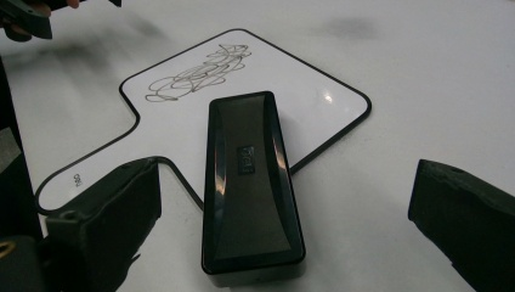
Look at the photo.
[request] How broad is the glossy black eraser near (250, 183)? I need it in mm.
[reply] 49
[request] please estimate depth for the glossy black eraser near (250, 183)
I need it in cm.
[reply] 14.8
